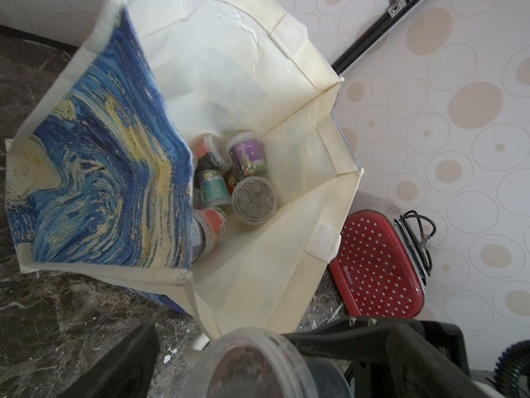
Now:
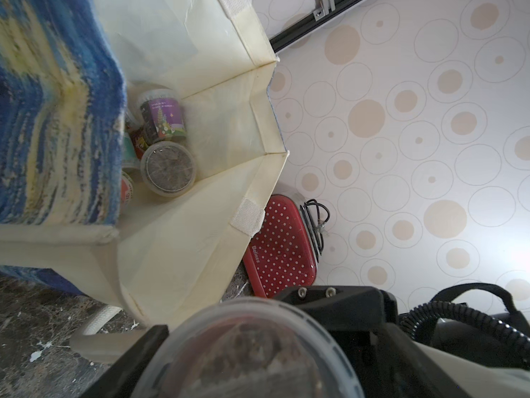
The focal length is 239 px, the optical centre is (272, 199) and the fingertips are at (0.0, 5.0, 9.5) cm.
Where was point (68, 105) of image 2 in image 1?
[161, 178]
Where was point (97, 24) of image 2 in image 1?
[169, 120]
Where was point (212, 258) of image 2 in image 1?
[290, 284]
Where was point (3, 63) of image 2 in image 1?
[129, 155]
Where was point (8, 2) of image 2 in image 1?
[128, 117]
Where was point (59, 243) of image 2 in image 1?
[156, 283]
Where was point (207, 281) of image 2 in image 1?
[286, 306]
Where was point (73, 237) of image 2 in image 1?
[163, 279]
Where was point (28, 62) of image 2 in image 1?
[140, 152]
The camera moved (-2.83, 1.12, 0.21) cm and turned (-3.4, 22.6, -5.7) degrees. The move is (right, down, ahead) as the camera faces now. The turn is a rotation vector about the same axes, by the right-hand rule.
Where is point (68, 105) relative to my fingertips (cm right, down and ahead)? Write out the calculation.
In image 1: (161, 178)
Lens distortion: small
Corrected for the turn = (161, 178) rotated by (3.4, -22.6, 5.7) degrees = (14, 133)
Disparity in x = 14 - 68 = -54 px
Pixels from centre = 14 - 272 = -258 px
Depth = (focal length · move right - pixels from centre · move ahead) / disparity = (239 · (-2.83) - (-258) · 0.21) / (-54) = (-676.37 - (-54.18)) / (-54) = -622.19 / (-54) = 11.5 cm
Right of the camera ≈ -9.8 cm
Down from the camera ≈ -4.2 cm
From the fingertips = (right, down, depth) - fingertips = (-9.8, -4.2, 11.5) - (0.0, 5.0, 9.5) = (-9.8, -9.2, 2.0) cm
Would the fingertips close on that exact spot? no
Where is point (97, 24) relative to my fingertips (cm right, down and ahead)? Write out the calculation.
In image 1: (169, 120)
Lens distortion: small
Corrected for the turn = (169, 120) rotated by (3.4, -22.6, 5.7) degrees = (34, 57)
Disparity in x = 34 - 97 = -63 px
Pixels from centre = 34 - 272 = -238 px
Depth = (focal length · move right - pixels from centre · move ahead) / disparity = (239 · (-2.83) - (-238) · 0.21) / (-63) = (-676.37 - (-49.98)) / (-63) = -626.39 / (-63) = 9.9 cm
Right of the camera ≈ -7.3 cm
Down from the camera ≈ -6.9 cm
From the fingertips = (right, down, depth) - fingertips = (-7.3, -6.9, 9.9) - (0.0, 5.0, 9.5) = (-7.3, -11.9, 0.4) cm
Would the fingertips close on that exact spot? no
